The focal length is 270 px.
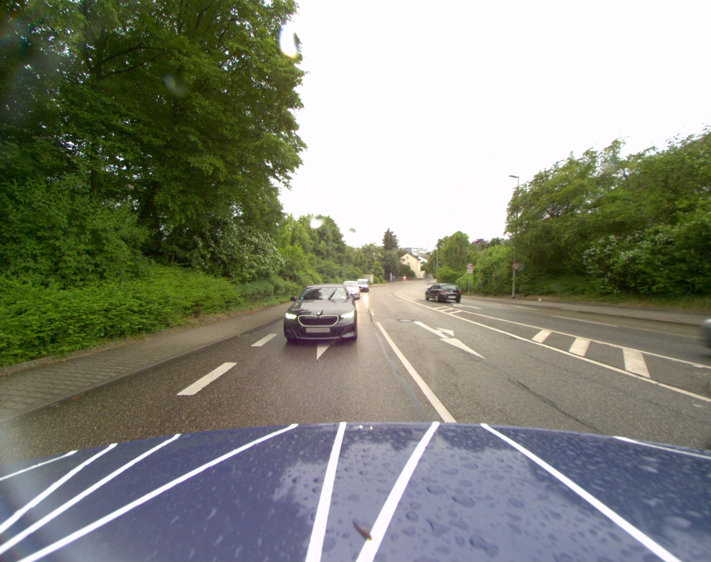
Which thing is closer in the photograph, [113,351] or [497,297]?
[113,351]

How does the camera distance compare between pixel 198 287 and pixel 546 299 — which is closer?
pixel 198 287

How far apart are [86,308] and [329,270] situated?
3105 centimetres

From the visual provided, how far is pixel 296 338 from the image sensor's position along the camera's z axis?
6.49 m

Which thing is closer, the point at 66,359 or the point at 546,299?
the point at 66,359

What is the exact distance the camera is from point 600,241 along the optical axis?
1575cm

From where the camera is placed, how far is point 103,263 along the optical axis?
6276 mm

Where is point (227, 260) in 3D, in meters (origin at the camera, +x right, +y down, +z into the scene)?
(-5.89, -0.95, 12.36)

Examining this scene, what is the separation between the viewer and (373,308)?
16871 mm

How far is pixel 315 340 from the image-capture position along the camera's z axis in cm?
664

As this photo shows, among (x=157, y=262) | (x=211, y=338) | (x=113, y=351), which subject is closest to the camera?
(x=113, y=351)

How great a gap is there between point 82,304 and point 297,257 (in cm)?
1963

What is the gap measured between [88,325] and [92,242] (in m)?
2.35

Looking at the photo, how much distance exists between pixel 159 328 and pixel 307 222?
4123cm

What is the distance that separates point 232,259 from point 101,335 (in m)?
6.96

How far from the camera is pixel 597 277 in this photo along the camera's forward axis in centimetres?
1621

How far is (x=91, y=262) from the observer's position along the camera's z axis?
6.25m

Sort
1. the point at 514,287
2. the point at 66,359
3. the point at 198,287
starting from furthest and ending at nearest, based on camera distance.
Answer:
the point at 514,287 → the point at 198,287 → the point at 66,359

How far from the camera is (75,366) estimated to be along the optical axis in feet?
16.6

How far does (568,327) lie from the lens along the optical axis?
10.0 metres

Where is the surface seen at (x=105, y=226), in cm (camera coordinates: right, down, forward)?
(-598, -130, 632)

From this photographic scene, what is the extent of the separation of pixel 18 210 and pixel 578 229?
2316cm

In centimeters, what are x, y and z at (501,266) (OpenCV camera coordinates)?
(1405, -142, 2741)
